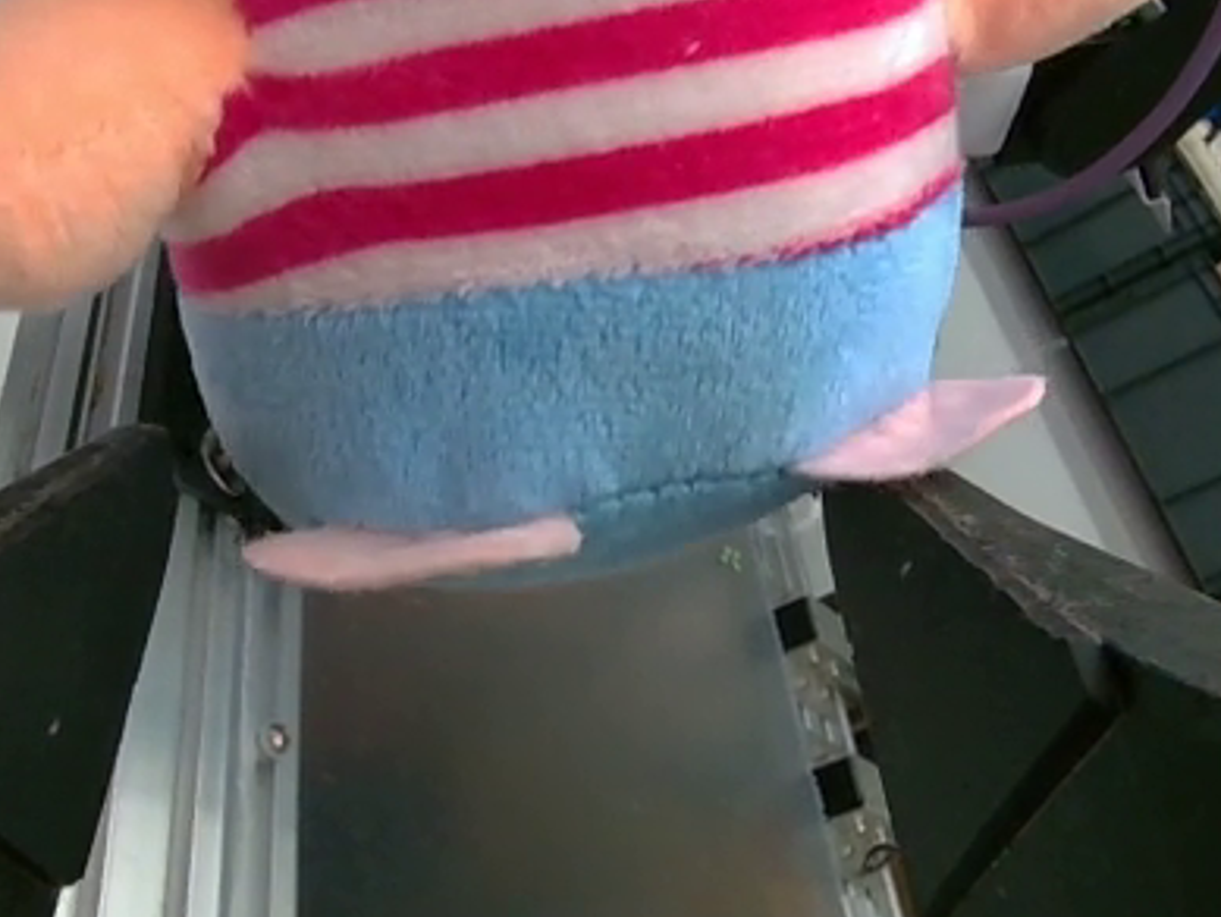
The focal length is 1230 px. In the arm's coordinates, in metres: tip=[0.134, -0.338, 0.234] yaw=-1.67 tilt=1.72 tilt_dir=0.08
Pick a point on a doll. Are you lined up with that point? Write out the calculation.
Doll: at (516, 26)
Where the gripper would land if lowered straight down: (494, 443)
Gap right in the picture ≈ -0.043 m
Gap up in the picture ≈ -0.010 m, after correcting for the viewing angle (in raw pixels, the point is above the landing spot)
Picture right, in the arm's axes = (cos(yaw), sin(yaw)) = (cos(-1.67), sin(-1.67)) = (-0.099, -0.995)
Picture up, in the arm's axes = (-sin(yaw), cos(yaw)) = (0.995, -0.099)
Move = gap right · picture right + gap up · picture up = -0.043 · (-0.099, -0.995) + (-0.010) · (0.995, -0.099) = (-0.006, 0.044) m
Target = tip + move = (0.134, -0.338) + (-0.006, 0.044) = (0.128, -0.294) m
Length of the move = √((-0.006)² + 0.044²) = 0.044 m
Lined up (within 0.02 m)? 0.044 ≥ 0.02, so no
